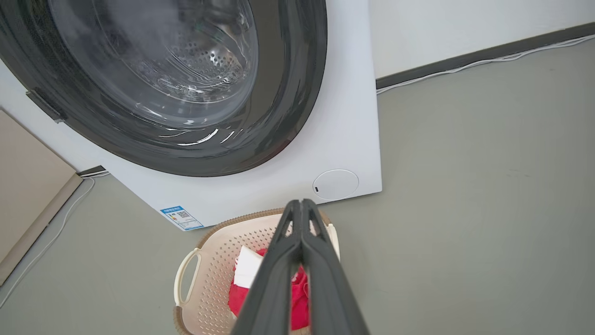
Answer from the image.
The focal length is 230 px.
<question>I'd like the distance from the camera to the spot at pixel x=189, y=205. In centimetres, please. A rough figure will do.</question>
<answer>Around 59 centimetres.</answer>
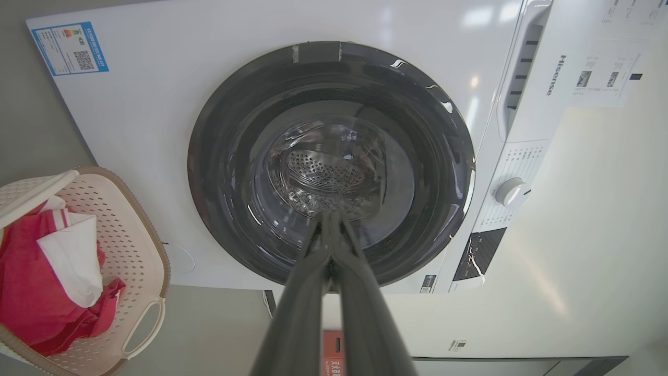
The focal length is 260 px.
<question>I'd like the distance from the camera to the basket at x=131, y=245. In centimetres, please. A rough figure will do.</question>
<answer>Around 48 centimetres.</answer>
